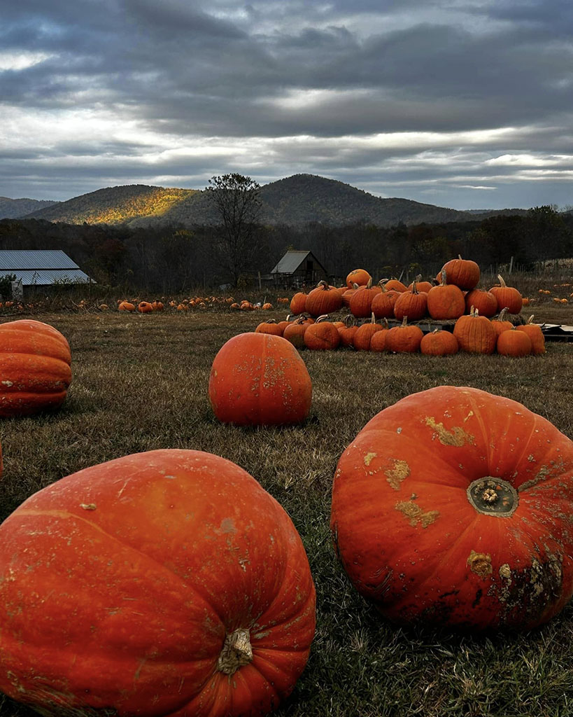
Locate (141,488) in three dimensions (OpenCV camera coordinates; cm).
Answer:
(-44, 39, 169)

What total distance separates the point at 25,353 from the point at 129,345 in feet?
20.8

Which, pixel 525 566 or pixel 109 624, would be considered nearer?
pixel 109 624

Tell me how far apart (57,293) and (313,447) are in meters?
21.7

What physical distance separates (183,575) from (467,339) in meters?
8.97

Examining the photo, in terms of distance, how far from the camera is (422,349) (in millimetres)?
9883

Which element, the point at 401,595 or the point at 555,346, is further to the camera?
the point at 555,346

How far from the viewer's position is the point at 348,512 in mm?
2209

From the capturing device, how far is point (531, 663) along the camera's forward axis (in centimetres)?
196

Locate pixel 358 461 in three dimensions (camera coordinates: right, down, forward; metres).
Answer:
(0.29, 0.42, 2.28)

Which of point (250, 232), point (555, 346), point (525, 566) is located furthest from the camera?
point (250, 232)

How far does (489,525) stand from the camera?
2.02 meters

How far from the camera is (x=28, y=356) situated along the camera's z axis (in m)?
4.77

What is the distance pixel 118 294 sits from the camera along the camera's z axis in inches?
1009

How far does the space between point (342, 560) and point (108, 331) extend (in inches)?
491

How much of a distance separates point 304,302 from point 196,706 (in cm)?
1263

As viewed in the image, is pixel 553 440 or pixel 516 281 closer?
pixel 553 440

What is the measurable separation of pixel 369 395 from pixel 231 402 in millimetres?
1913

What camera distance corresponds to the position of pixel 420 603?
206 cm

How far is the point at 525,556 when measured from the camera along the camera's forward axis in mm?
1984

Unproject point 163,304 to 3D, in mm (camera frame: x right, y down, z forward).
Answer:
(-5400, -2378, 24562)

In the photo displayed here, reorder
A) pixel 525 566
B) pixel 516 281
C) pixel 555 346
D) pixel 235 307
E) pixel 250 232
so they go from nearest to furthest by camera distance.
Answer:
pixel 525 566
pixel 555 346
pixel 235 307
pixel 516 281
pixel 250 232

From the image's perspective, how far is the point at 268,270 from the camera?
58.8 m
